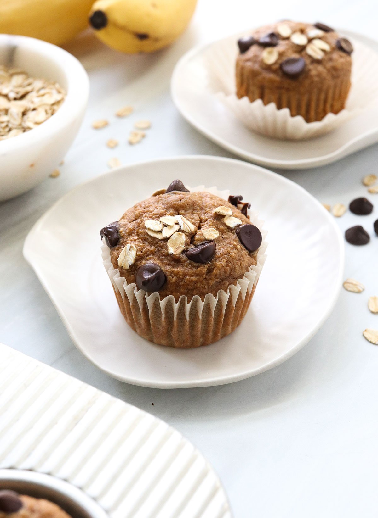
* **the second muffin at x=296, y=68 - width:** 6.3 cm
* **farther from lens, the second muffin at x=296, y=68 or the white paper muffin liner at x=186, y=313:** The second muffin
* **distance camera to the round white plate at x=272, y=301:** 37.0 cm
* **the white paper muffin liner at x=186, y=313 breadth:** 6.7 cm
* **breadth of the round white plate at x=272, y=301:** 14.6 cm
